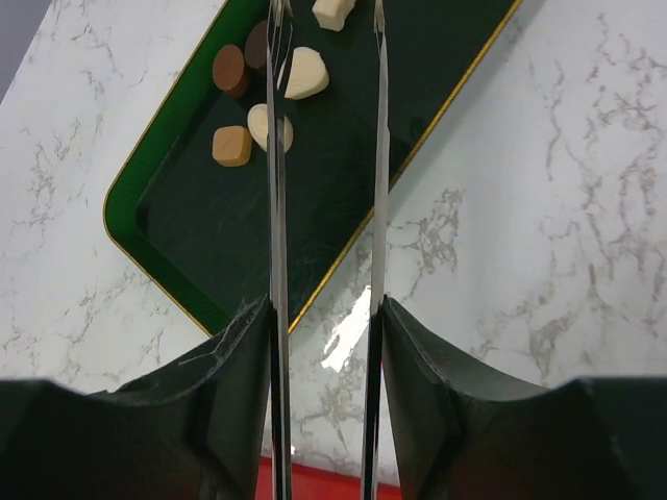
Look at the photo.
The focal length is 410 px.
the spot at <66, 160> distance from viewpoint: 35.6 centimeters
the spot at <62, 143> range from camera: 36.1 centimeters
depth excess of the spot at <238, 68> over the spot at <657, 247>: 7.7 centimeters
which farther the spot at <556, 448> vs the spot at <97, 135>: the spot at <97, 135>
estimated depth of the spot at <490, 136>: 23.6 centimeters
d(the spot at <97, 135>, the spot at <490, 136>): 31.6 centimeters
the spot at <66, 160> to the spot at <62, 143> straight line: 1.9 centimeters
